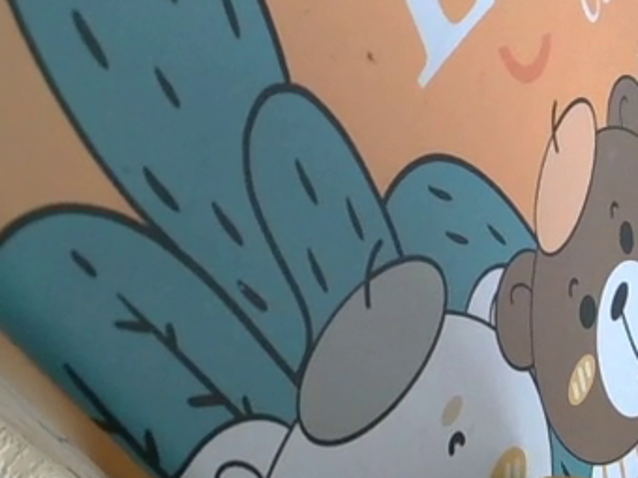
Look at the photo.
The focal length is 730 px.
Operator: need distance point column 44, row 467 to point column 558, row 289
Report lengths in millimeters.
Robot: About 89 millimeters.
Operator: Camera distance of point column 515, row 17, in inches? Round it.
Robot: About 3 inches.
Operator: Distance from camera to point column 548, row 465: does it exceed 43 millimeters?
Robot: Yes.
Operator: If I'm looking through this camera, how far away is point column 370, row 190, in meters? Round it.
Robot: About 0.07 meters.
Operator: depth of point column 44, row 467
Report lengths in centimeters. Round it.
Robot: About 12 centimeters.
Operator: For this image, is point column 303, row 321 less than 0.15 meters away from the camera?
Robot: Yes.
